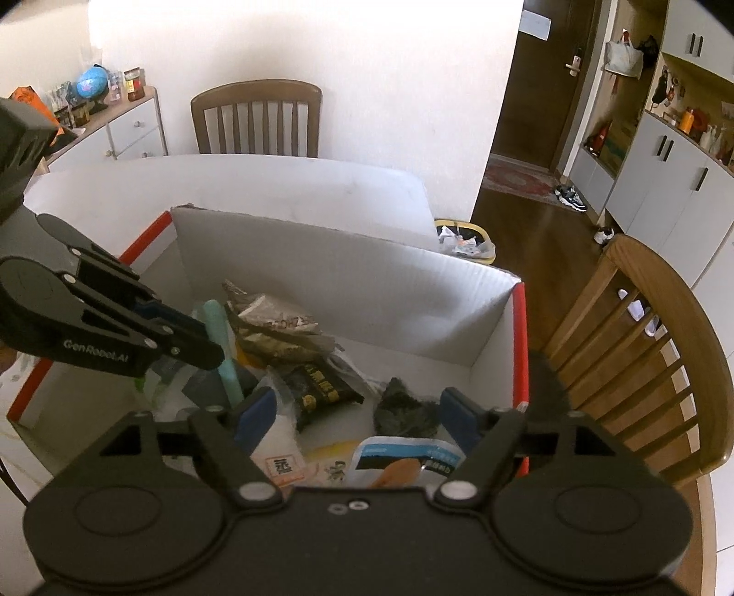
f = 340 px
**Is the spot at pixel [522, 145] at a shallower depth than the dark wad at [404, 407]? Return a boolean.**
False

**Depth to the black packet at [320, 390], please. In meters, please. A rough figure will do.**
Roughly 0.24 m from the viewpoint.

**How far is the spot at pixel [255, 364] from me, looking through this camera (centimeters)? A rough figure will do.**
The camera is 24 cm from the spot at pixel [255, 364].

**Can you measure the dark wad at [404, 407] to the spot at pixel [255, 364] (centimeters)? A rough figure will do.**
I get 11 cm.

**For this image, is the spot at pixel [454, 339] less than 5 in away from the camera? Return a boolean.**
False

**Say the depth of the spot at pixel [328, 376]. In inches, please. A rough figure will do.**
10 in from the camera.

